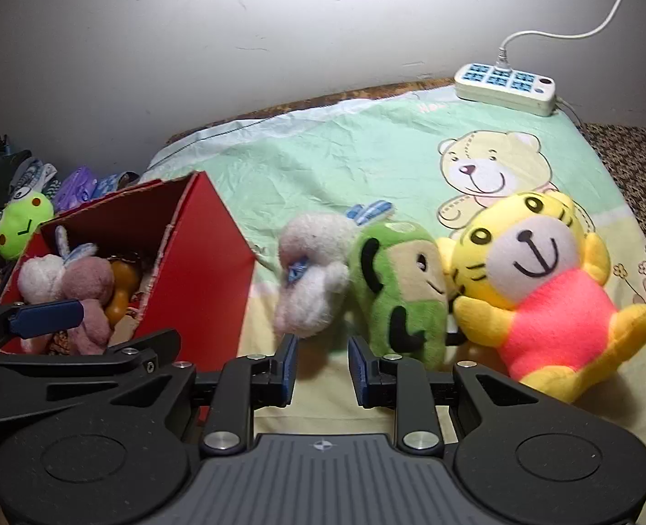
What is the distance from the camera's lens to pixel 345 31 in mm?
508

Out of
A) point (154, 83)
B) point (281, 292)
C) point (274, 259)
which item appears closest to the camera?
point (281, 292)

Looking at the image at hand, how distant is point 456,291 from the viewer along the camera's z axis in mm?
258

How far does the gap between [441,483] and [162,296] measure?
21.7cm

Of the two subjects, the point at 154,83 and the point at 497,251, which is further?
the point at 154,83

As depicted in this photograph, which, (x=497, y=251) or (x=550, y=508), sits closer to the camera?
(x=550, y=508)

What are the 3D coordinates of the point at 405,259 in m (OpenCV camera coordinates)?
(0.060, -0.002, 0.242)

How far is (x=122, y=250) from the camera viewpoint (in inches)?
14.70

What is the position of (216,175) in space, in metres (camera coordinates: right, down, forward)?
(-0.172, -0.139, 0.518)

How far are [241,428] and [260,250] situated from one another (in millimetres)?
336

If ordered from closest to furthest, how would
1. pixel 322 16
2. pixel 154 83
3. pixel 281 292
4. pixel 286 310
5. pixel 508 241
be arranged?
pixel 508 241 < pixel 286 310 < pixel 281 292 < pixel 322 16 < pixel 154 83

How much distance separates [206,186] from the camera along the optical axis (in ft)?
0.945

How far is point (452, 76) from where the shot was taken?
0.553 meters

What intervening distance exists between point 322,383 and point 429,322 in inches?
4.26

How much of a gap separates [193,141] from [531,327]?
629 mm

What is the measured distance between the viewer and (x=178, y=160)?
58.9cm

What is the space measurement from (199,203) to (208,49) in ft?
1.516

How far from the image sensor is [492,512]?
0.120 ft

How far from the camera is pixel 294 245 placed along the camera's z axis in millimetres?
291

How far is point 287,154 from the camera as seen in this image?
0.486 meters

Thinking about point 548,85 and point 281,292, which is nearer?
point 281,292

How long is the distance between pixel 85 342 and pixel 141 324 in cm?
17.2

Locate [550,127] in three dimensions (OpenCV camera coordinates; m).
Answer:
(0.334, -0.197, 0.388)
